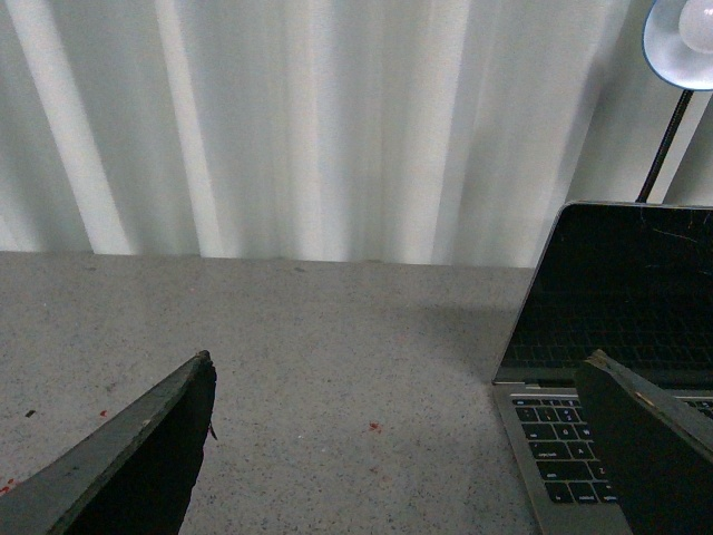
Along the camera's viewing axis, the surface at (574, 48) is 49.5 cm out.
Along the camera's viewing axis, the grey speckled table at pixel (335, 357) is 47.0 cm out.
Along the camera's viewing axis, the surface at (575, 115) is 53.1 cm out.
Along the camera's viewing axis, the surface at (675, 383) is 43.8 cm out.
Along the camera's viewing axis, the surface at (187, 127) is 52.8 cm out.
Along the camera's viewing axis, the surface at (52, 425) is 37.7 cm out.
